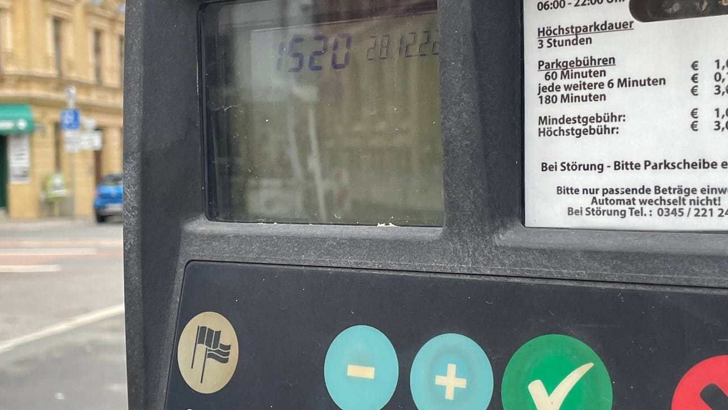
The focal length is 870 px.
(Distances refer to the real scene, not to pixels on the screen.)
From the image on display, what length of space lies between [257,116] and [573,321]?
0.56 metres

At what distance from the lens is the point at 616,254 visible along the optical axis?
1.05m

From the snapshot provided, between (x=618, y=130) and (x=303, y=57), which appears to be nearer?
(x=618, y=130)

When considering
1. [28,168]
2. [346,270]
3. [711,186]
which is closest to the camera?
[711,186]

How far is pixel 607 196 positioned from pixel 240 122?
56cm

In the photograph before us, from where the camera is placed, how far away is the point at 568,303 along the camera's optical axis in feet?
3.51

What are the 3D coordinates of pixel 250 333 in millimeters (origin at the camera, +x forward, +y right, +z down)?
(1288, -168, 191)

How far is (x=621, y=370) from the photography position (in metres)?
1.05

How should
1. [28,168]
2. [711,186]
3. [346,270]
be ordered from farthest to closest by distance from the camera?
[28,168] → [346,270] → [711,186]

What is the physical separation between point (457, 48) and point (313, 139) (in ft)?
0.89

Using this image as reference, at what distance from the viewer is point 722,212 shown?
1.02 meters

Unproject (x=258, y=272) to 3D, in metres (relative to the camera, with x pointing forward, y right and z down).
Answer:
(1.29, -0.16, 0.10)

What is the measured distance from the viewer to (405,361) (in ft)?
3.88

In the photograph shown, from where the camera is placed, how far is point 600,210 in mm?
1098

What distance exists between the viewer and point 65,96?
23.1 metres

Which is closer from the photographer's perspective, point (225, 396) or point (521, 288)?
point (521, 288)

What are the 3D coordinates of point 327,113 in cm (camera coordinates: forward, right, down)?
(127, -5, -13)

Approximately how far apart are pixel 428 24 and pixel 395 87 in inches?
3.8

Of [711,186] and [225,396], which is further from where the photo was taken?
[225,396]

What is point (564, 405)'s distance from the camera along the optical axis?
108 centimetres

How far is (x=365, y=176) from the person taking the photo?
124 cm

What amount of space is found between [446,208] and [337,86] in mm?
250

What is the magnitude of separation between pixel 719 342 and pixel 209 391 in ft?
2.38
